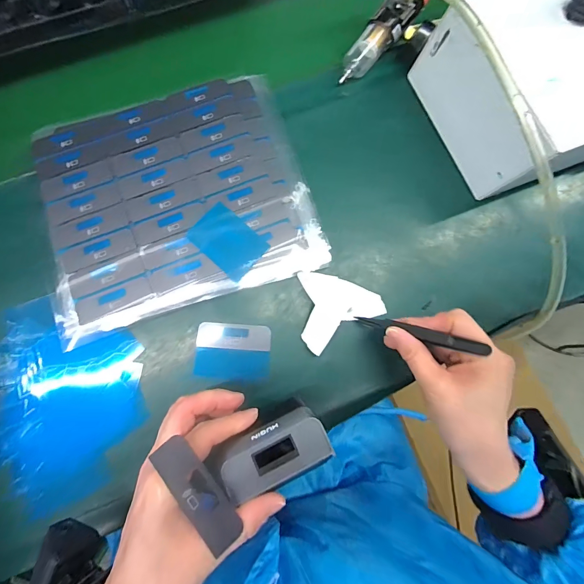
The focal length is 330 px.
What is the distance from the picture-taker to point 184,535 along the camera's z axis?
0.694 ft

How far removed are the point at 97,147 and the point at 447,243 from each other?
38.6cm

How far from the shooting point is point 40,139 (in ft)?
1.006

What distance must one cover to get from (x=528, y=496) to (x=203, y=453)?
23.7 centimetres

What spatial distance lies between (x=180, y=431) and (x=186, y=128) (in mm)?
289

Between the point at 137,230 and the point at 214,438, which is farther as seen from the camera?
the point at 137,230

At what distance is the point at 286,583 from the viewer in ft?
0.804

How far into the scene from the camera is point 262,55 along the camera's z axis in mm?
457

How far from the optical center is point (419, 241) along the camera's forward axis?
36.7cm

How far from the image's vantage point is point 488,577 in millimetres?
260

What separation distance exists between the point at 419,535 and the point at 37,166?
482mm

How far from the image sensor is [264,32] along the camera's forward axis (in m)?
0.437

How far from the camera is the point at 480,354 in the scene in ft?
0.880

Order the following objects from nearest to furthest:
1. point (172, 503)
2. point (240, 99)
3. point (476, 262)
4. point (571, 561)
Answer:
point (172, 503), point (571, 561), point (240, 99), point (476, 262)

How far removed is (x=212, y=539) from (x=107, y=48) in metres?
0.524

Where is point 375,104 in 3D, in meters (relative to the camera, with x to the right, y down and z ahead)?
(0.096, -0.223, 0.378)

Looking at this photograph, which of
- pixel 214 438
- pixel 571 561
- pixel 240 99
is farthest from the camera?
pixel 240 99

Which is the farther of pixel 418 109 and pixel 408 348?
pixel 418 109

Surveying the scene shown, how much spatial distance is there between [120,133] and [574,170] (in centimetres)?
50.7

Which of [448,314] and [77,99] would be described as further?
[77,99]

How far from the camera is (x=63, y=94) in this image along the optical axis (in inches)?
14.37

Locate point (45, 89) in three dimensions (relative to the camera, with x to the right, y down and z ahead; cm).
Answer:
(-30.7, -25.3, 35.2)

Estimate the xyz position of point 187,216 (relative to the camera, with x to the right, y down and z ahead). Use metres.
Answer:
(-0.107, -0.079, 0.316)
